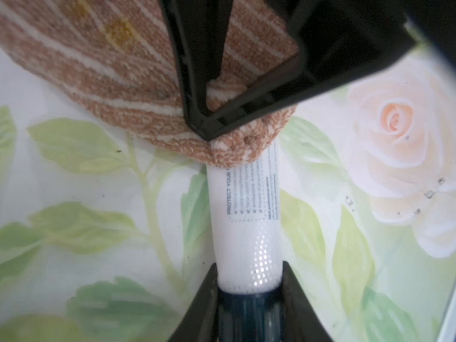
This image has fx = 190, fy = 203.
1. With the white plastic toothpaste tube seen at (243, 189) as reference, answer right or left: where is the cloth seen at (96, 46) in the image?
Left
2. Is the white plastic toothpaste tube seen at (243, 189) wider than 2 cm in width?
Yep
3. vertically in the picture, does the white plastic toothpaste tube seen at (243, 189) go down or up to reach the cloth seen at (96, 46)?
Up
